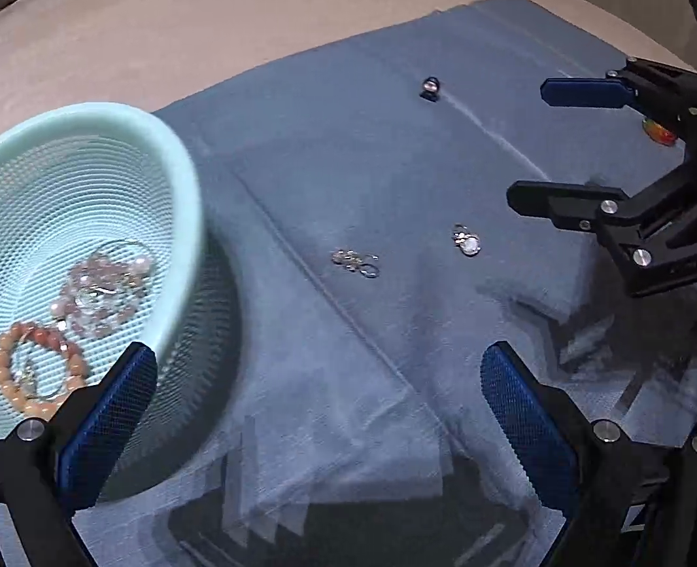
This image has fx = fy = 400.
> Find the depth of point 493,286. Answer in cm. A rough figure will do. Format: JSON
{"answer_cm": 23}
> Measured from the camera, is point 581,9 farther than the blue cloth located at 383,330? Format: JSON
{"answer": true}
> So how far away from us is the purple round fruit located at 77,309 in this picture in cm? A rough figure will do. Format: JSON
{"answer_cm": null}
